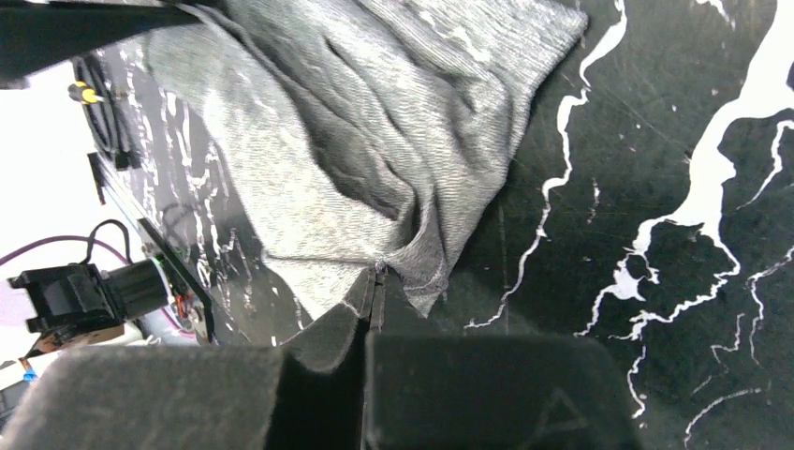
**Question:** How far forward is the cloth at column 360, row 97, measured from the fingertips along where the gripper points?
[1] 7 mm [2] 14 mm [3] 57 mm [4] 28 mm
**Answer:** 3

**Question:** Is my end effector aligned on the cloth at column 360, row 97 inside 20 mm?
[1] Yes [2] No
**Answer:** 2

